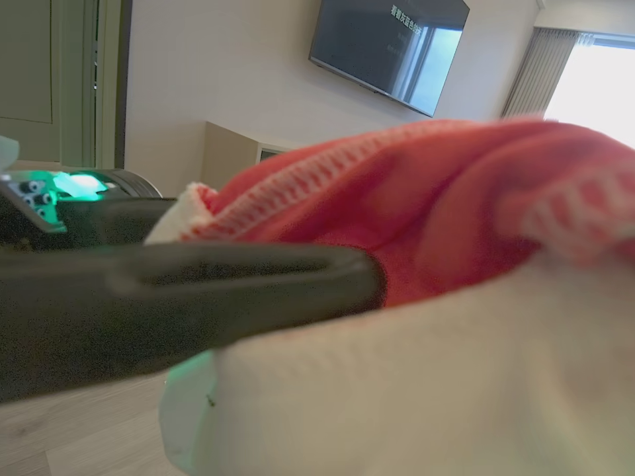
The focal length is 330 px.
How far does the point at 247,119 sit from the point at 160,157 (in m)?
0.411

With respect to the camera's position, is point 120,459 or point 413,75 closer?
point 120,459

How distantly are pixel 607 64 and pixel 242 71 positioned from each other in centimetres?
328.1

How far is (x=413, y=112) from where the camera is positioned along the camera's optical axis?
2.263 m

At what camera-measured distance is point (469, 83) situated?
8.551ft

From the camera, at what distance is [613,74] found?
264.8 cm

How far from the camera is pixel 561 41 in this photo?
2.721m

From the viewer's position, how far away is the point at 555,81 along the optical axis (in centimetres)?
277.2

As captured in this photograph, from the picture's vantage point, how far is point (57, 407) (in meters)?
0.646

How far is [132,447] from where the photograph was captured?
610mm

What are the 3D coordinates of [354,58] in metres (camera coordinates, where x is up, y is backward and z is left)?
(0.915, -1.657, -0.186)

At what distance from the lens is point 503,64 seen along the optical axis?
9.365 feet

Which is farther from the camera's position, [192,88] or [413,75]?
[413,75]

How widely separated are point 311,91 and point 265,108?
281mm

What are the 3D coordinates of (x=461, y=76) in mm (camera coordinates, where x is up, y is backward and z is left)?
(1271, -2485, -1127)

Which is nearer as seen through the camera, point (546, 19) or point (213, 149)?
point (213, 149)

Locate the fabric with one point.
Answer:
(451, 218)

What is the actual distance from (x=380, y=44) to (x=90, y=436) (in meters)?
1.932
